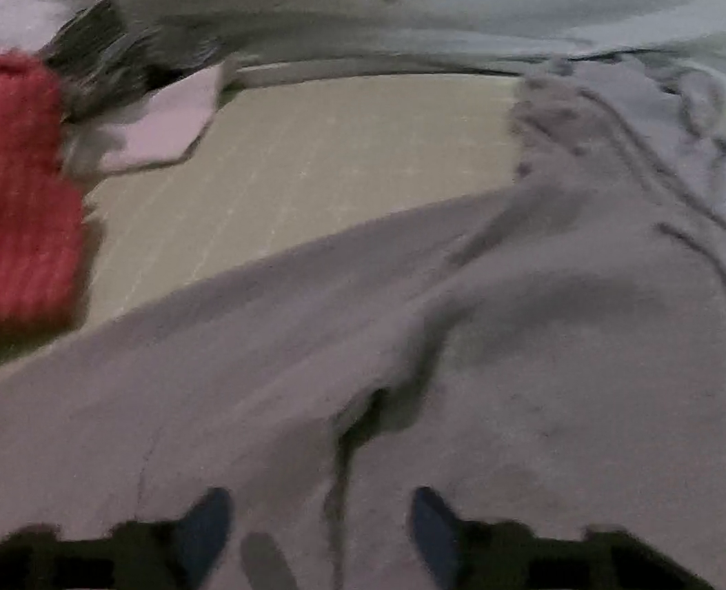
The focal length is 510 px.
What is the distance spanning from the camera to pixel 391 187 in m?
0.324

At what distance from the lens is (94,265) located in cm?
30.9

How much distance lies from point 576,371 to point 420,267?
93 millimetres

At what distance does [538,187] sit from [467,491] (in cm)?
16.3

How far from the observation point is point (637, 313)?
208 mm

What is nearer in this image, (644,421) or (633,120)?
(644,421)

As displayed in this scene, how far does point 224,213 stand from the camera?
32.8 cm

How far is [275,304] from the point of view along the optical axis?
0.833ft

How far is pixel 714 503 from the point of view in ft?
0.461

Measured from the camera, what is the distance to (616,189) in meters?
0.257

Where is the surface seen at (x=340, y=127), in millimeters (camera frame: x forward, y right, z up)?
(405, -17, 138)

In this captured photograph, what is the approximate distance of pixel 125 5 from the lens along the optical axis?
0.479m

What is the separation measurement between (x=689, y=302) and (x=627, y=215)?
2.34 inches

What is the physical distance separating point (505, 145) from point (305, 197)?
15.0cm

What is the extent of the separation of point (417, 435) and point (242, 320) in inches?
4.40

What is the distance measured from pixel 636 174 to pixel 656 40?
0.242 metres

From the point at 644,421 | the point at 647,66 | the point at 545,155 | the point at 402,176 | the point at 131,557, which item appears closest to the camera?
the point at 131,557

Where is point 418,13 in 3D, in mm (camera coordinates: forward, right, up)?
(439, 57, 271)

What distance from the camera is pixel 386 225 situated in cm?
26.8

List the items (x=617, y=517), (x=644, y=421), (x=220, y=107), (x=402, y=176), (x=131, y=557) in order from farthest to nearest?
1. (x=220, y=107)
2. (x=402, y=176)
3. (x=644, y=421)
4. (x=617, y=517)
5. (x=131, y=557)

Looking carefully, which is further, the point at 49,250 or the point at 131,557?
the point at 49,250

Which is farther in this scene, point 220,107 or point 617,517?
point 220,107

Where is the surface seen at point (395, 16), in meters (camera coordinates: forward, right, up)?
(0.448, 0.035, 0.272)
